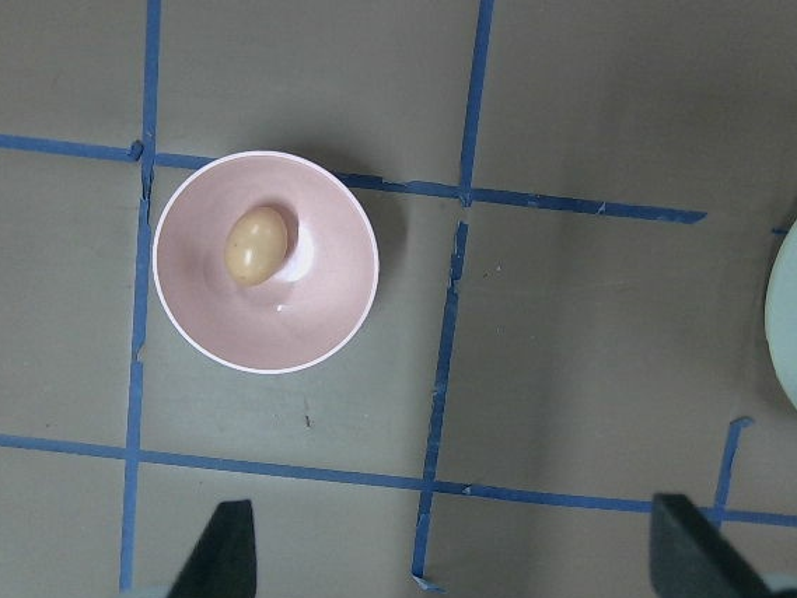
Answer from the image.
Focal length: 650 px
Question: If air were blown at the egg at pixel (x=258, y=237) from the photo's middle outward, which way would the egg at pixel (x=258, y=237) be pushed, left or right?
Answer: left

Question: If this picture were projected onto a screen, which side would the egg at pixel (x=258, y=237) be on for the audience in front: left or right?
Answer: left

